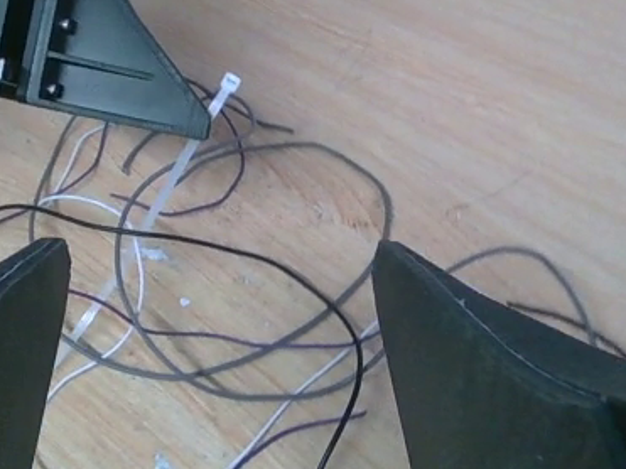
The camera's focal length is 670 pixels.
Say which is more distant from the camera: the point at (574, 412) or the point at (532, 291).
The point at (532, 291)
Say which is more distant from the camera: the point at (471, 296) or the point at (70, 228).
The point at (70, 228)
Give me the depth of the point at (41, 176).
39.6 cm
